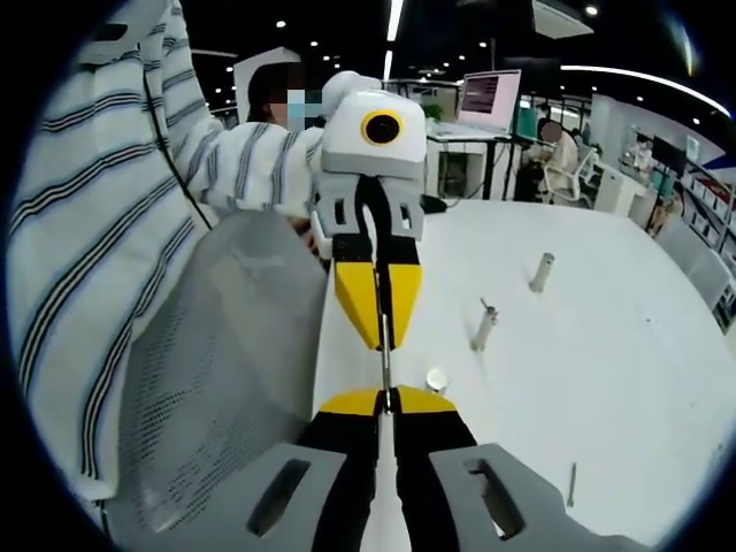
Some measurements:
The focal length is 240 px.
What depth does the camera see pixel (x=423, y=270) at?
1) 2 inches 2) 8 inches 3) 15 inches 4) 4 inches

3

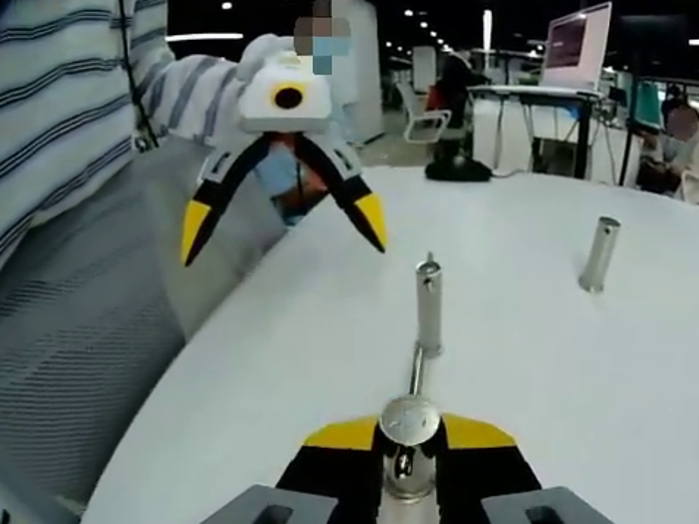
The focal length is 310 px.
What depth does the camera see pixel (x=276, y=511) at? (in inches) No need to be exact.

2 inches.

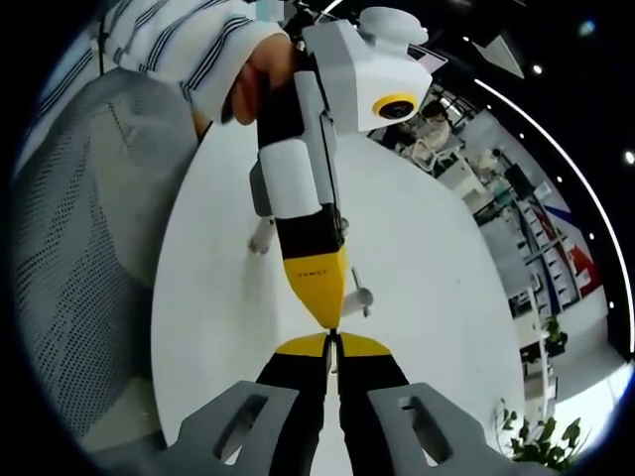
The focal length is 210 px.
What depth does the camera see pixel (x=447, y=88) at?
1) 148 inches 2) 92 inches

1

